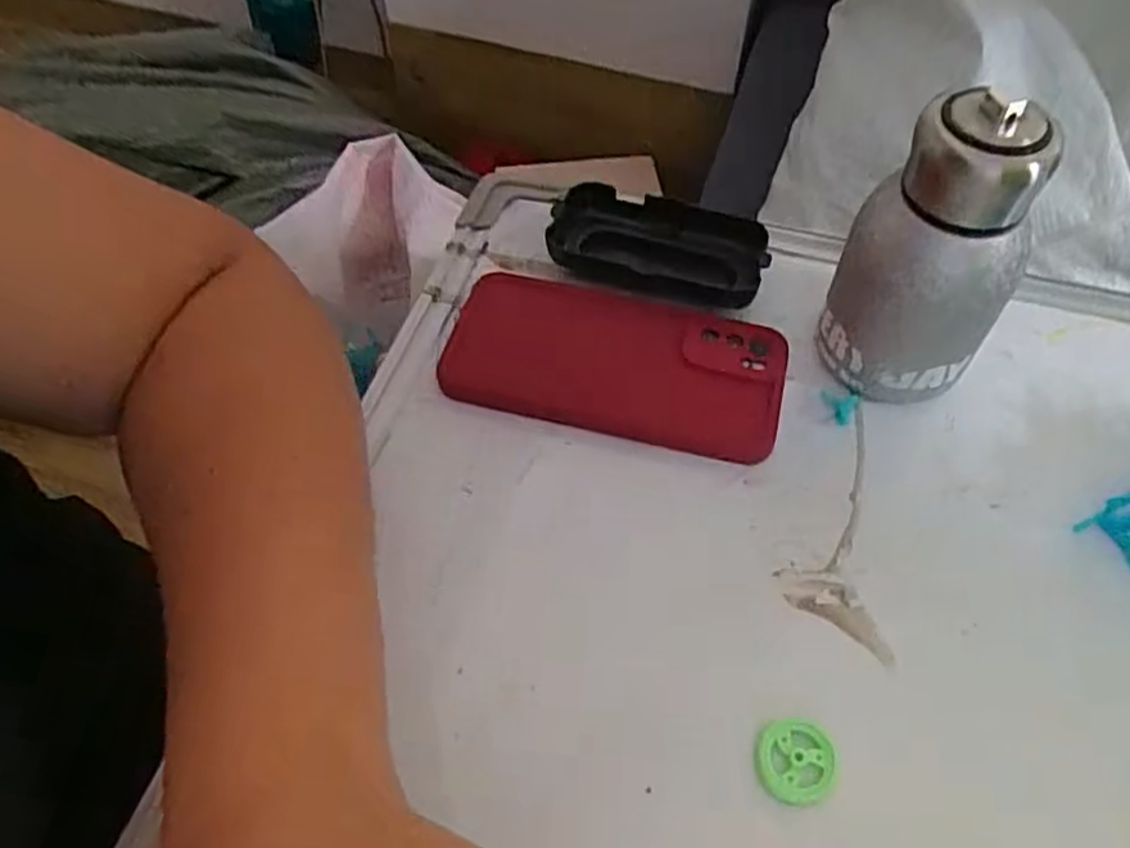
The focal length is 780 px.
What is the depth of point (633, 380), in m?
0.373
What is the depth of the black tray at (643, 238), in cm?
40.7
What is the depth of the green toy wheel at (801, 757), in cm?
28.7
